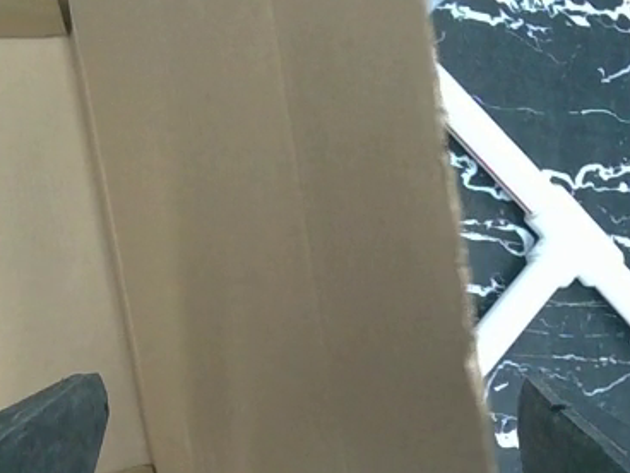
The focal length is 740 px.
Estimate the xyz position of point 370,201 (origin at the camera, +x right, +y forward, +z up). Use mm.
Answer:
(14, 185, 8)

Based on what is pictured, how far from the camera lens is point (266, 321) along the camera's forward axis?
0.246 metres

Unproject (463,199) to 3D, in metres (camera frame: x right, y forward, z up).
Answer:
(0.101, 0.503, 0.024)

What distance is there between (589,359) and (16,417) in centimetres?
47.0

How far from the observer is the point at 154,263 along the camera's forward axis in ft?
1.087

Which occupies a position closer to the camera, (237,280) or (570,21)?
(237,280)

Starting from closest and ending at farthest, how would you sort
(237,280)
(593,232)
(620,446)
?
(620,446), (237,280), (593,232)

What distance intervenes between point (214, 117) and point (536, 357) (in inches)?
13.24

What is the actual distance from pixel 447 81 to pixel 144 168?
0.239m

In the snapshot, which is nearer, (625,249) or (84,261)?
(84,261)

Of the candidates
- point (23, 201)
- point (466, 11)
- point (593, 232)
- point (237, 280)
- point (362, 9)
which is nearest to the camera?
point (362, 9)

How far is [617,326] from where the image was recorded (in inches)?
20.60

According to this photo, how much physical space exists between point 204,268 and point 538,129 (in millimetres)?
329

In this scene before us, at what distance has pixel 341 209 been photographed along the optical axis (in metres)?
0.196

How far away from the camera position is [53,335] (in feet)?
1.380

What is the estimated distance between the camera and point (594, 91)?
1.793 feet

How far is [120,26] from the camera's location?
0.310 meters

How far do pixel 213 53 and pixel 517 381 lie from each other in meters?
0.343

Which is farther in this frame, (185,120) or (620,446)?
(185,120)

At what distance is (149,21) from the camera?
11.06 inches

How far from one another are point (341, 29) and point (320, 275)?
66 mm

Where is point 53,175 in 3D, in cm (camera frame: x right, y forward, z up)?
(-14.9, 43.5, 3.4)

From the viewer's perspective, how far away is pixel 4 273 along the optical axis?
16.49 inches
